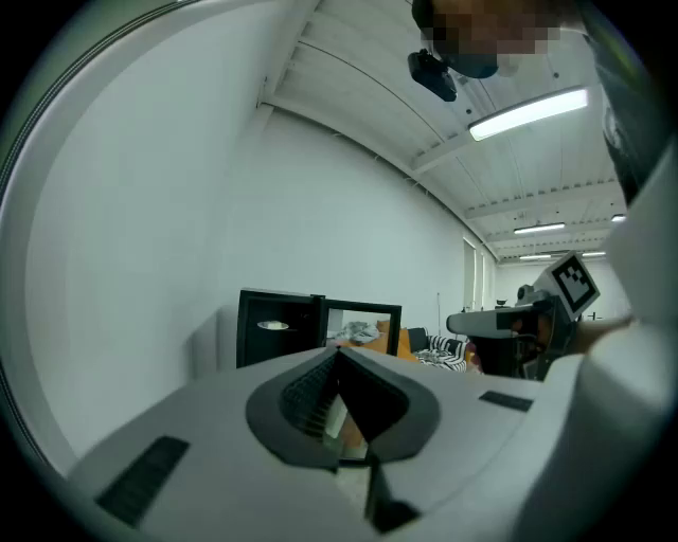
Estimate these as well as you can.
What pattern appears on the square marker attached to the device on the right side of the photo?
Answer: The marker bears a black and white pattern of square blocks.
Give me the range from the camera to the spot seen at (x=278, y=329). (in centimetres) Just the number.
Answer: 73.9
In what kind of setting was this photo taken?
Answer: It was taken indoors, in a room with plain white walls and a white beamed ceiling.
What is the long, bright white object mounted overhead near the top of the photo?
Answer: It is a ceiling light fixture.
